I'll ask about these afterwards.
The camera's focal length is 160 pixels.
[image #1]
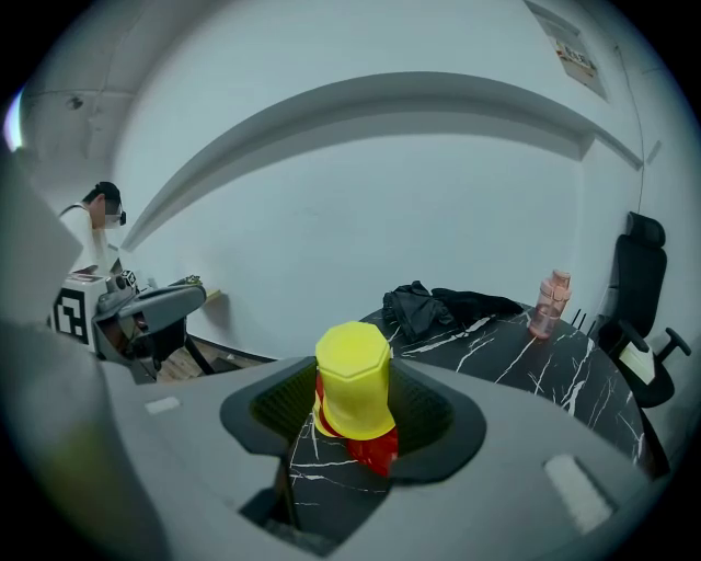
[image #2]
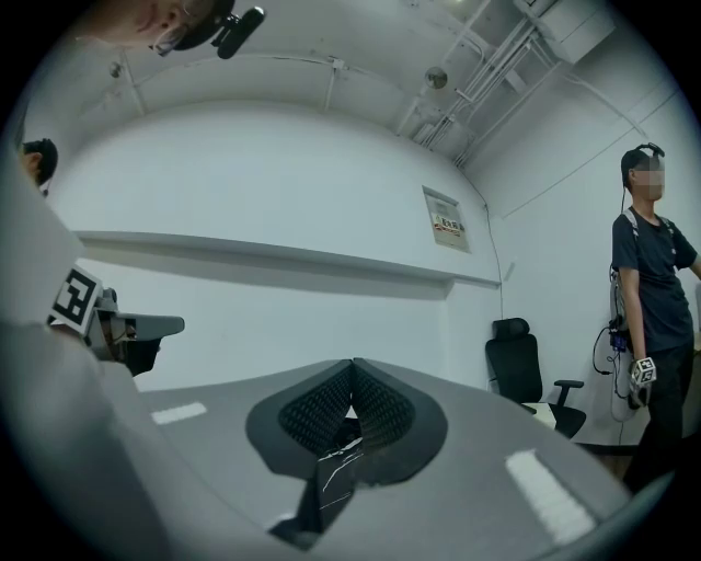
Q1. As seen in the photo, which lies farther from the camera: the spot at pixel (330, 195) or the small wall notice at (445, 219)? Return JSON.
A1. {"estimate": "small wall notice at (445, 219)"}

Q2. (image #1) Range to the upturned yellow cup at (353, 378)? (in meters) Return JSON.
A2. {"estimate_m": 0.094}

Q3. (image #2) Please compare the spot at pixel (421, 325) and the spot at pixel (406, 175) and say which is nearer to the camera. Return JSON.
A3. {"estimate": "spot at pixel (421, 325)"}

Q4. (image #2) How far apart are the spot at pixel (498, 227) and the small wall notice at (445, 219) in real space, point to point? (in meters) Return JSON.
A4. {"estimate_m": 0.693}

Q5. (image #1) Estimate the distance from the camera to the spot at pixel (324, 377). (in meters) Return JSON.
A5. {"estimate_m": 0.101}

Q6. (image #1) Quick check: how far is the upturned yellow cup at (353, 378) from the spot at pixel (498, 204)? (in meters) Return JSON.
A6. {"estimate_m": 0.787}

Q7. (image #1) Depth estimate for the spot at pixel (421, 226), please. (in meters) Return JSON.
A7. {"estimate_m": 0.601}

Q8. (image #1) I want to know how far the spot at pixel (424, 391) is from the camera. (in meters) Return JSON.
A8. {"estimate_m": 0.066}

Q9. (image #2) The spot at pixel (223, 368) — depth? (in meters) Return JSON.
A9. {"estimate_m": 0.592}

